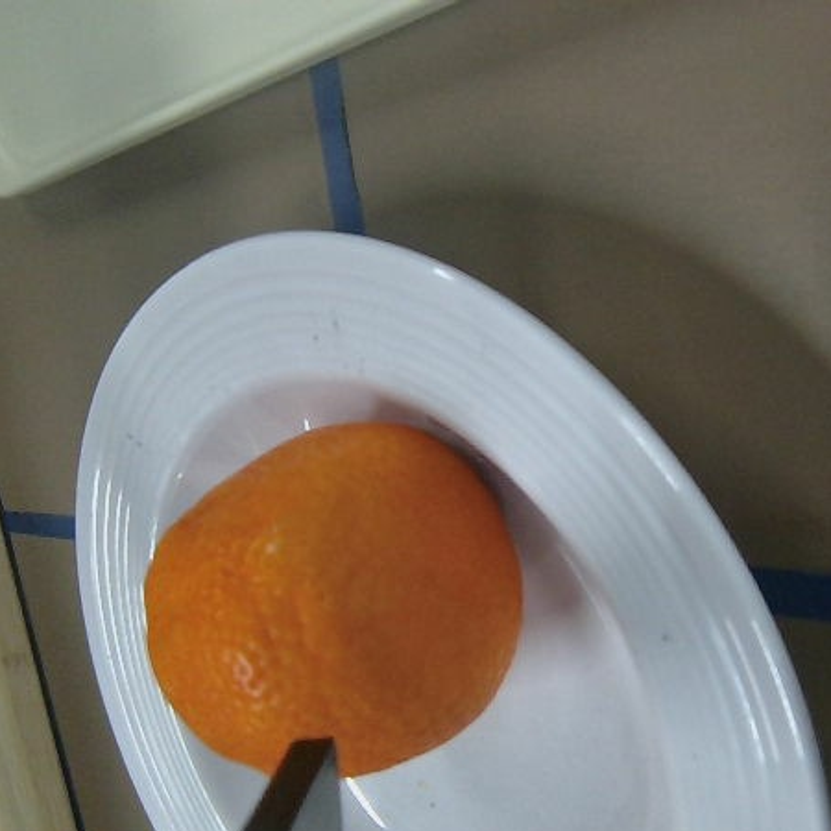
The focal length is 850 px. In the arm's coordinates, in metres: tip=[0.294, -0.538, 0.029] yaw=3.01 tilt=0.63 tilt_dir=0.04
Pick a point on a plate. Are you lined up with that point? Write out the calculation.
Plate: pixel (628, 711)
Where the gripper would land if lowered straight down: (636, 723)
Offset right in the image ≈ -0.006 m
Offset up in the image ≈ -0.002 m
Image right, in the arm's axes = (cos(yaw), sin(yaw)) = (cos(3.01), sin(3.01)) = (-0.991, 0.131)
Image up, in the arm's axes = (-sin(yaw), cos(yaw)) = (-0.131, -0.991)
Move = offset right × image right + offset up × image up = -0.006 × (-0.991, 0.131) + (-0.002) × (-0.131, -0.991) = (0.006, 0.001) m
Goal = tip + move = (0.294, -0.538) + (0.006, 0.001) = (0.300, -0.537) m
Distance to move = √(0.006² + 0.001²) = 0.006 m
Lined up (within 0.02 m)? 0.006 < 0.02, so yes
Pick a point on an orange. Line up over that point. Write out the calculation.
Orange: pixel (333, 595)
Where the gripper would land if lowered straight down: (636, 723)
Offset right in the image ≈ -0.037 m
Offset up in the image ≈ 0.034 m
Image right, in the arm's axes = (cos(yaw), sin(yaw)) = (cos(3.01), sin(3.01)) = (-0.991, 0.131)
Image up, in the arm's axes = (-sin(yaw), cos(yaw)) = (-0.131, -0.991)
Move = offset right × image right + offset up × image up = -0.037 × (-0.991, 0.131) + 0.034 × (-0.131, -0.991) = (0.032, -0.039) m
Goal = tip + move = (0.294, -0.538) + (0.032, -0.039) = (0.326, -0.577) m
Distance to move = √(0.032² + (-0.039)²) = 0.050 m
Lined up to begin with (within 0.02 m)? 0.050 ≥ 0.02, so no
